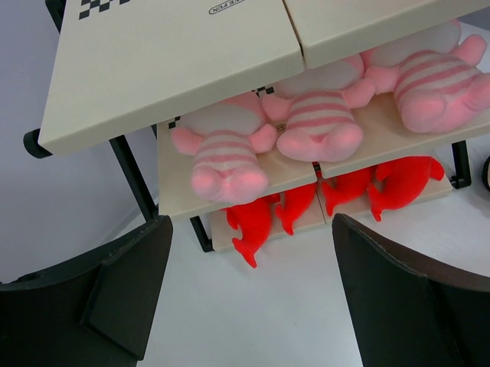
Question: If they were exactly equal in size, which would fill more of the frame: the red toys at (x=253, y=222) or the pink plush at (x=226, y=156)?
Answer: the pink plush

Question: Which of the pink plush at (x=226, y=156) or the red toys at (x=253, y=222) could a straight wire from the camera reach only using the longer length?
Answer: the red toys

